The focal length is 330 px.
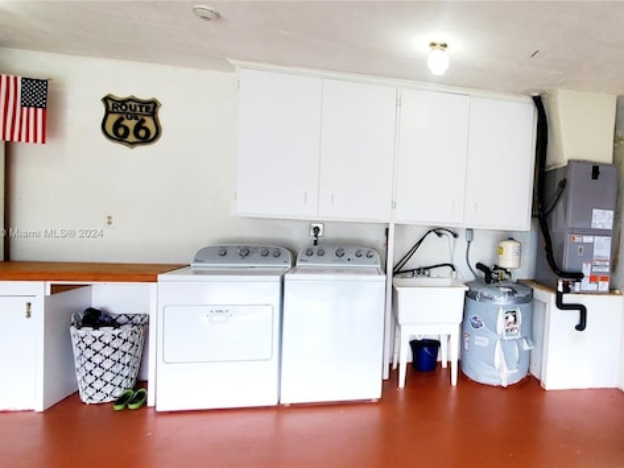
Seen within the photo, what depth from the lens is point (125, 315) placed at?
9.33 ft

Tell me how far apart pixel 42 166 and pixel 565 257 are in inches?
165

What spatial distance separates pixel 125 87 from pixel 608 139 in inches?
155

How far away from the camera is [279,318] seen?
236 centimetres

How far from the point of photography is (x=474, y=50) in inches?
78.4

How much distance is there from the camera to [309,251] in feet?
9.01

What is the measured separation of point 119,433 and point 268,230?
166cm

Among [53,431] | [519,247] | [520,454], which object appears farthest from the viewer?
[519,247]

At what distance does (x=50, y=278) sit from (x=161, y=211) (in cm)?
85

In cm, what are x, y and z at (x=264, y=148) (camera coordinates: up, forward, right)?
(64, 256, -33)

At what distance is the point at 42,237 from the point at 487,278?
369cm

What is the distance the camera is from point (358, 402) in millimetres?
2398

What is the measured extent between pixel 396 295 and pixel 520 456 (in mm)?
1280

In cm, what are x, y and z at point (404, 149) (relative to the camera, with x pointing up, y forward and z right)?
(68, 257, 75)

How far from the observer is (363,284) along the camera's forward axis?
2348 millimetres

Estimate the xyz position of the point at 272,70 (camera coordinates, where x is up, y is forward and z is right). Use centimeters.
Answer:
(122, 253, -27)

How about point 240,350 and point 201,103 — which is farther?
point 201,103

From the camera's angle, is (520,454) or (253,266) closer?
(520,454)

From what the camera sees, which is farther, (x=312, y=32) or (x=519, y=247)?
(x=519, y=247)

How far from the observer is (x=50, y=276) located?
2365 mm

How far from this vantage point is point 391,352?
117 inches

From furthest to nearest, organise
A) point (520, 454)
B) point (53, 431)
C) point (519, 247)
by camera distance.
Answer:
point (519, 247) → point (53, 431) → point (520, 454)

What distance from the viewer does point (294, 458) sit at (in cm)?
188
